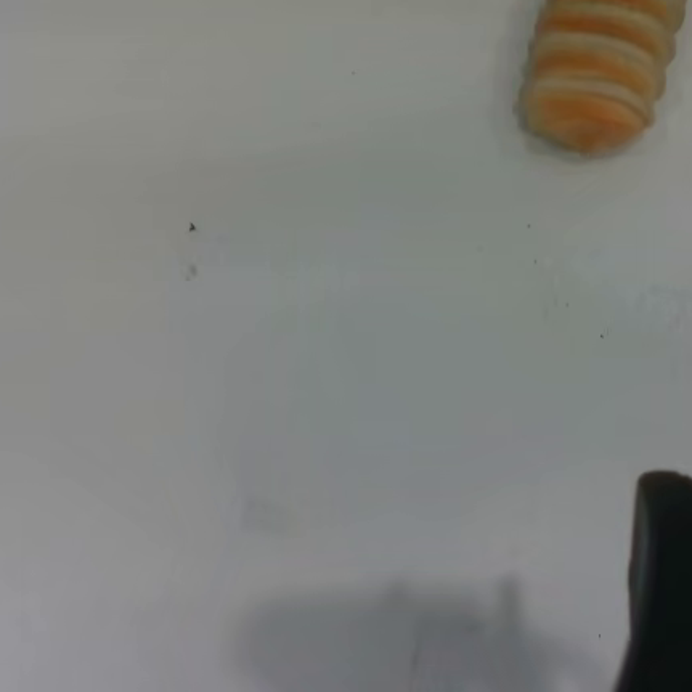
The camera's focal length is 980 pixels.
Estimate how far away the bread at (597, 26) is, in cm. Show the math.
Physical span: about 6.5 cm
Edge pixels: (540, 11), (675, 47)
Span in the image = sqrt((675 - 540)^2 + (47 - 11)^2) = 140 px
Distance from the camera = focal length * physical span / span in the image = 980 * 6.5 / 140 = 45.5 cm
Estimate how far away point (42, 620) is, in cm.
40.4
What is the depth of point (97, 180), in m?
0.46
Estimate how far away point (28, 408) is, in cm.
42.6
